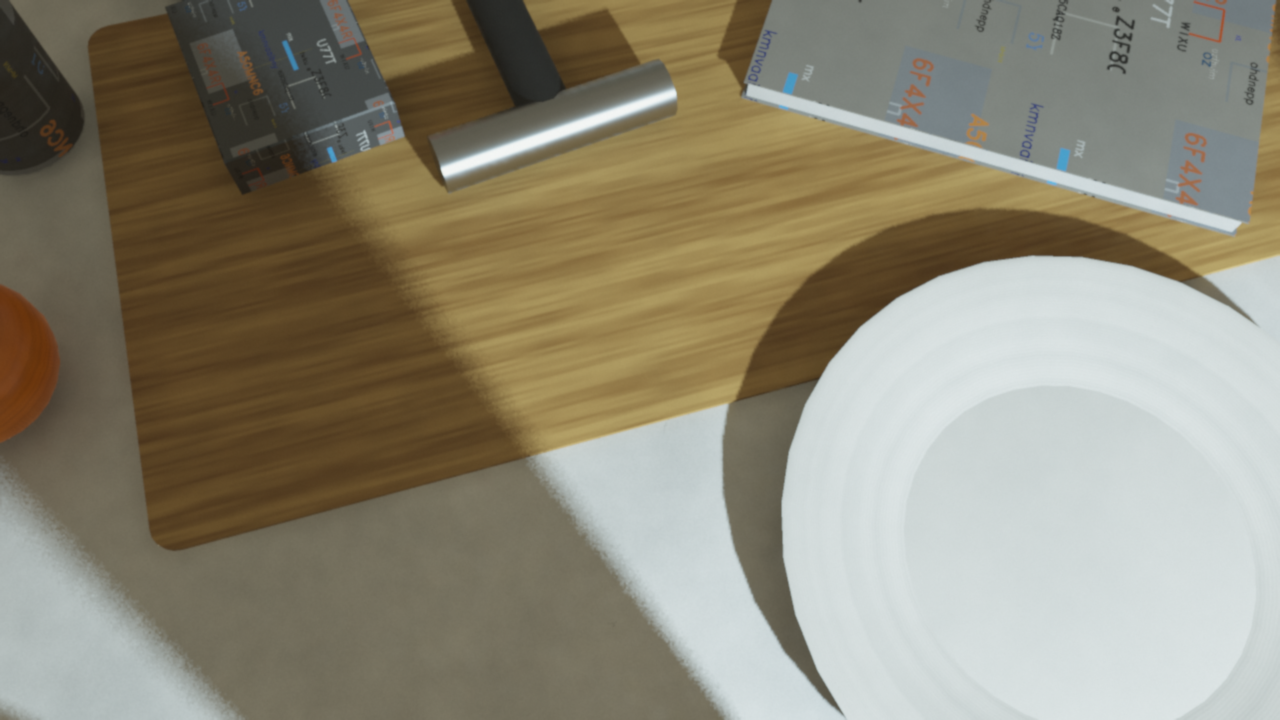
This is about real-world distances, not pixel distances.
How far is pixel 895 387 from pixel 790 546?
0.085 m

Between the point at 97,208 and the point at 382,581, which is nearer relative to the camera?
the point at 382,581

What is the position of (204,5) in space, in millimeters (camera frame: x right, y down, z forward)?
(-197, -161, 502)

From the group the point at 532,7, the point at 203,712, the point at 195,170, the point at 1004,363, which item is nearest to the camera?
the point at 203,712

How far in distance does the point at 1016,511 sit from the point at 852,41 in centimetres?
23.0

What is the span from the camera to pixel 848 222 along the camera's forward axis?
0.500 metres

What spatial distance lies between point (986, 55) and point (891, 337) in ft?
0.524

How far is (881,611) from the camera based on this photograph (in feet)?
1.395

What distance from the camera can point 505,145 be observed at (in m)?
0.482

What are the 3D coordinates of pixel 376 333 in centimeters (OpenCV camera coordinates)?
(-11.2, -1.1, 47.2)

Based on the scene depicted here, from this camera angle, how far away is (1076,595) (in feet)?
1.428

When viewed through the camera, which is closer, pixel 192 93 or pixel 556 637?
pixel 556 637

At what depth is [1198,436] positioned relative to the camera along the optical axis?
0.461m

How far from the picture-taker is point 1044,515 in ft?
1.469

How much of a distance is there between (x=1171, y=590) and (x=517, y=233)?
12.08 inches

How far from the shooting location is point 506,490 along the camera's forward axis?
449 mm

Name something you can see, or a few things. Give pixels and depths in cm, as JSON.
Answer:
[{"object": "box", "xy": [284, 84], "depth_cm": 48.7}]

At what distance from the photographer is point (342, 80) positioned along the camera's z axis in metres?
0.489
